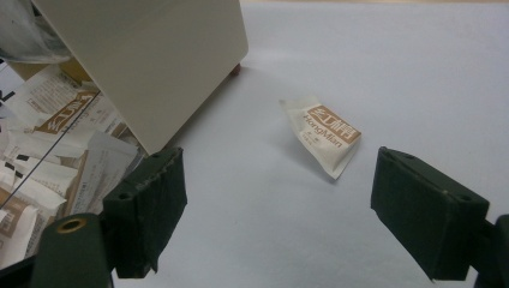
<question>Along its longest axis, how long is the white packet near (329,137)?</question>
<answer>About 6.1 cm</answer>
